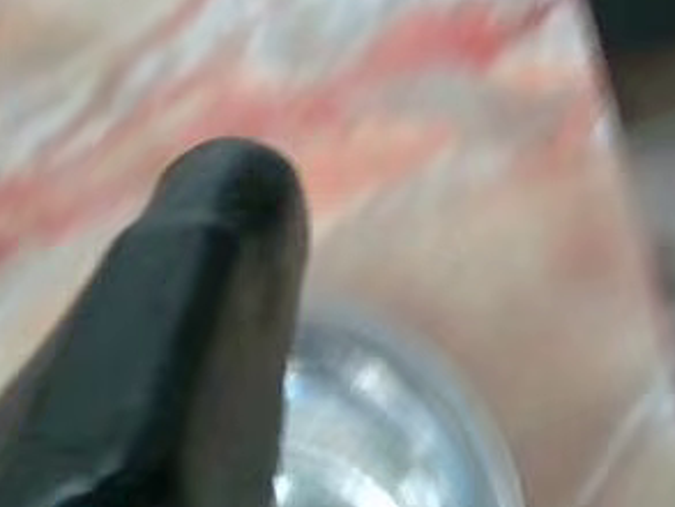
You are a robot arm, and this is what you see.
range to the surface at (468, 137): 31.4 cm.
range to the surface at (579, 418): 21.9 cm.
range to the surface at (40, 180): 40.5 cm.
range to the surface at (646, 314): 23.3 cm.
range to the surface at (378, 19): 40.0 cm.
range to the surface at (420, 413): 21.0 cm.
